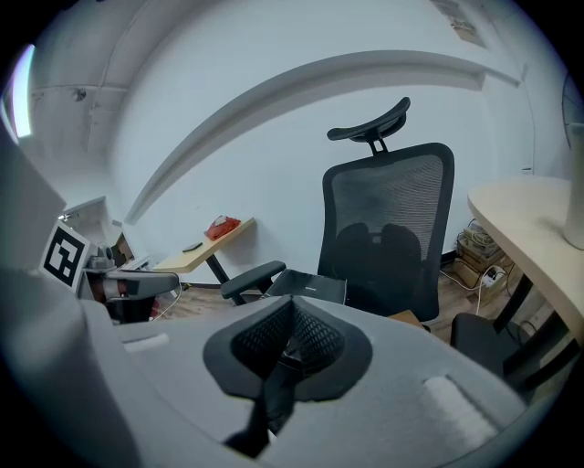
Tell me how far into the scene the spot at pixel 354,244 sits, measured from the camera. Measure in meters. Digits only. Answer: 0.48
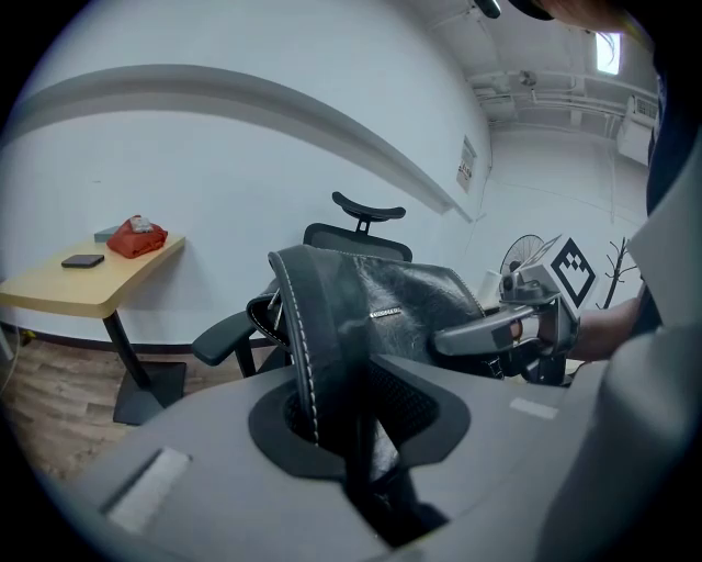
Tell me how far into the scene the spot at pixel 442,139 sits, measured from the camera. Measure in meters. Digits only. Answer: 1.01
